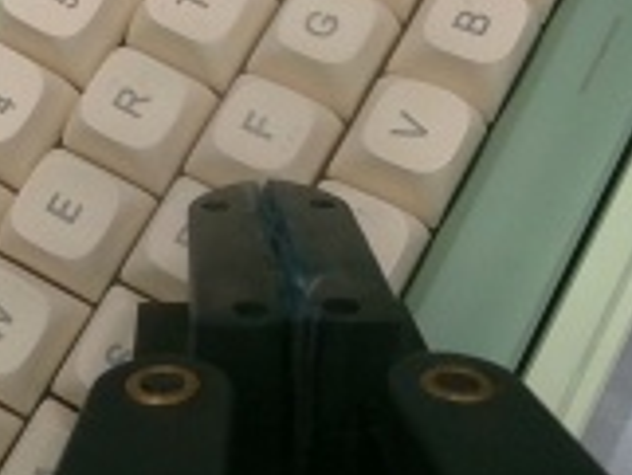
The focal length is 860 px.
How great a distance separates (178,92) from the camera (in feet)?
0.409

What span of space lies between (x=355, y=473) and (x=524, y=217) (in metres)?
0.049

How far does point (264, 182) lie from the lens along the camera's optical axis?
0.398ft

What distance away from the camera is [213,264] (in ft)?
0.300

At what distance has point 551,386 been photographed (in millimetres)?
119

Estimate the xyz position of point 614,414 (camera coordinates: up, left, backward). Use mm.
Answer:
(-28, -46, -138)

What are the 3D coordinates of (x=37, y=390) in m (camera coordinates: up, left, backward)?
(-0.021, 0.038, -0.112)

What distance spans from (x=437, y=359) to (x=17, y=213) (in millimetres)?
65

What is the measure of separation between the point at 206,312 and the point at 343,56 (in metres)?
0.057

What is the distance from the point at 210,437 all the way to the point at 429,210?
0.201 feet

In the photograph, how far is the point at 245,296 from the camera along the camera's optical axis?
0.086 m

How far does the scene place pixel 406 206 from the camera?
12.2 centimetres

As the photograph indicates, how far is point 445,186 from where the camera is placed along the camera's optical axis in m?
0.122

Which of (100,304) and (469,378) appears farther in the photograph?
(100,304)

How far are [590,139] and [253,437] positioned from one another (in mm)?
68

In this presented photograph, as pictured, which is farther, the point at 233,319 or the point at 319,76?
the point at 319,76

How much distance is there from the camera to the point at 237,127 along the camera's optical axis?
0.402 feet

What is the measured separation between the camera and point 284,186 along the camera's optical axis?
116mm

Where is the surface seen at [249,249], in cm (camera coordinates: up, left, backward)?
(-0.1, 0.8, -9.5)

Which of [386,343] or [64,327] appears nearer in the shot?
[386,343]

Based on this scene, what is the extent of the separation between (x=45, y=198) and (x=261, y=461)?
0.055 m
